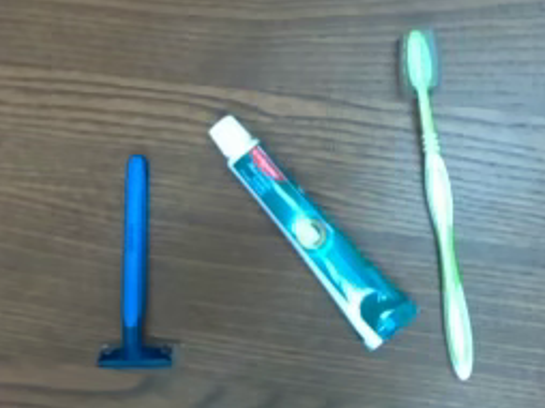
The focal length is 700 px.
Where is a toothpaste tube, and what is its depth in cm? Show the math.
Pixel: (376, 308)
Edge pixels: (211, 136), (396, 331)
Size in pixels = sqrt((396 - 211)**2 + (331 - 136)**2) = 269 px
True size ~ 14.3 cm
Depth = focal length * true size / size in pixels = 700 * 14.3 / 269 = 37.2 cm
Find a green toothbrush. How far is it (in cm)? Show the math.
Pixel: (419, 67)
Edge pixels: (415, 30), (457, 375)
Size in pixels = sqrt((457 - 415)**2 + (375 - 30)**2) = 348 px
True size ~ 18.4 cm
Depth = focal length * true size / size in pixels = 700 * 18.4 / 348 = 37.0 cm
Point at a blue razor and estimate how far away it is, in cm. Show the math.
Pixel: (127, 355)
Edge pixels: (134, 155), (134, 368)
Size in pixels = 368 - 155 = 213 px
True size ~ 11.3 cm
Depth = focal length * true size / size in pixels = 700 * 11.3 / 213 = 37.1 cm
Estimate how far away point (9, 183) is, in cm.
39.5
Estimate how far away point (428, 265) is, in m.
0.380
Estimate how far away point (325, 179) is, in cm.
38.7
